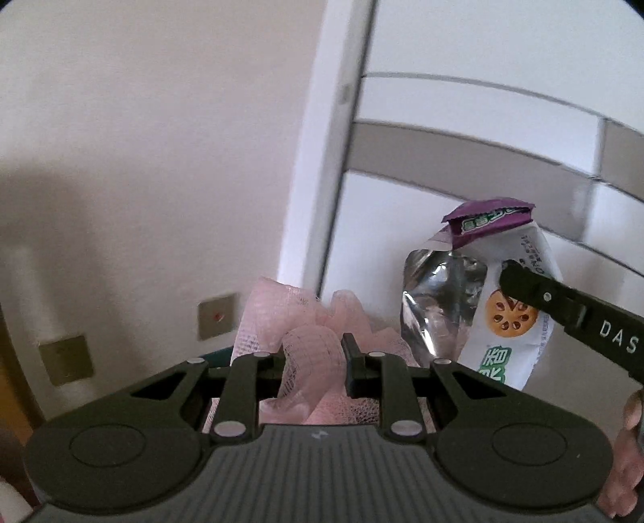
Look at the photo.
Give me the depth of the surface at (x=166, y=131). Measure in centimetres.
~31 cm
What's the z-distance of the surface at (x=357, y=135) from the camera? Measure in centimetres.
~50 cm
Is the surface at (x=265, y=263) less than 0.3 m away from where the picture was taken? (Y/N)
N
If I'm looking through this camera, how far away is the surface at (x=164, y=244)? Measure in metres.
~0.38 m
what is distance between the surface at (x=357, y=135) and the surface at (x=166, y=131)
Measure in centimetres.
~33 cm
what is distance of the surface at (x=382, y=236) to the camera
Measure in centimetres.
~51 cm
